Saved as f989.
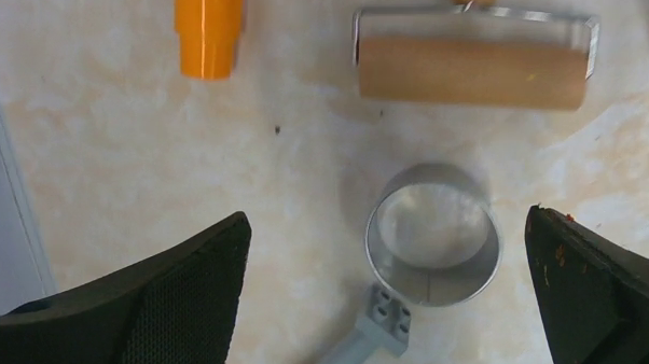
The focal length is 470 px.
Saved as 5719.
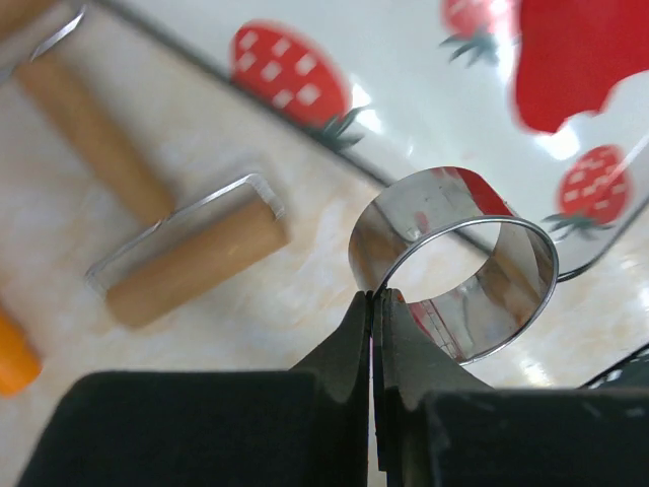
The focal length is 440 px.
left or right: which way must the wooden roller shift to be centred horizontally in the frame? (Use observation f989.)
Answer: left
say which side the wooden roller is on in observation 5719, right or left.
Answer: left
